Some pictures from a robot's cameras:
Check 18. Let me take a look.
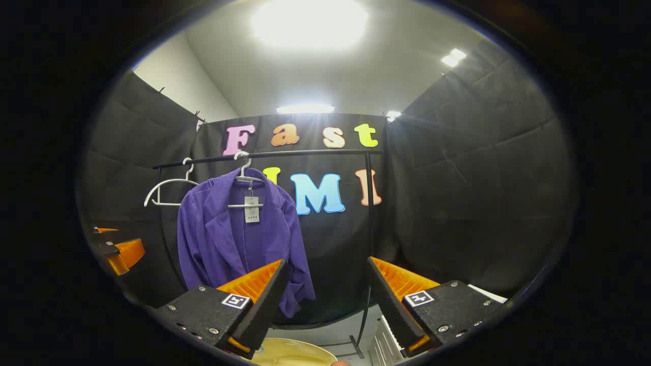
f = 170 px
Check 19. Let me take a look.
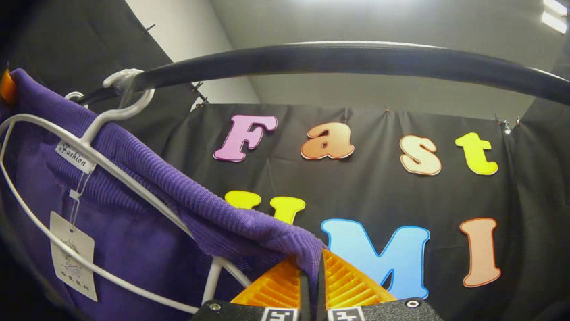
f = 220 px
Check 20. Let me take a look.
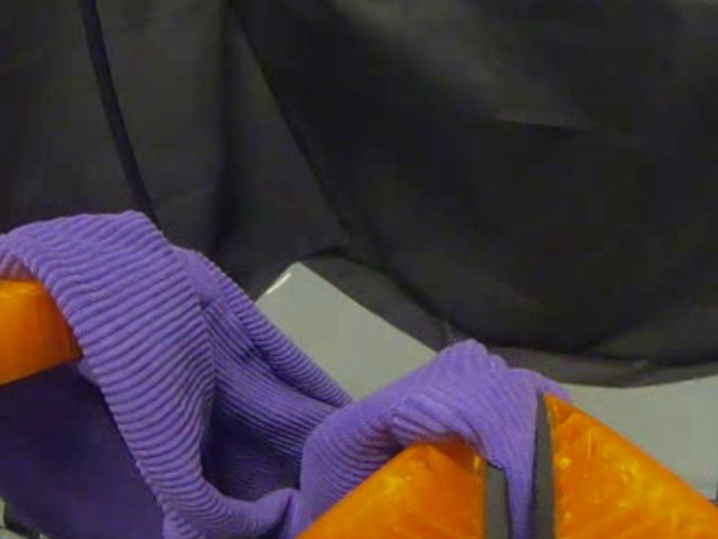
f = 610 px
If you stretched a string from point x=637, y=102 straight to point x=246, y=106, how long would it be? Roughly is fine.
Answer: 0.7 m
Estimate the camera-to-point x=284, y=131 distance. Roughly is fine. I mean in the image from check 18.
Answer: 1.3 m
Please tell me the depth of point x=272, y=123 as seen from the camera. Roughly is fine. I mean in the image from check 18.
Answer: 1.3 m
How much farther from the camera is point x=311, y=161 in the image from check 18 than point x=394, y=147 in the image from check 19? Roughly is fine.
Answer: 0.4 m
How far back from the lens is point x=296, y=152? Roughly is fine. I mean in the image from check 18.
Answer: 0.5 m
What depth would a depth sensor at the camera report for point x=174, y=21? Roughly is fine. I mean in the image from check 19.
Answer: 1.4 m
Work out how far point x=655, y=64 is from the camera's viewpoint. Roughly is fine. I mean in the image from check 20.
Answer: 0.7 m
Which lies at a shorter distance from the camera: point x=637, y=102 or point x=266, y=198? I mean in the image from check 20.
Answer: Point x=637, y=102
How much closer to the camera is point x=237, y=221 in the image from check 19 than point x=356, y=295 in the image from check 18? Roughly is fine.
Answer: 0.9 m
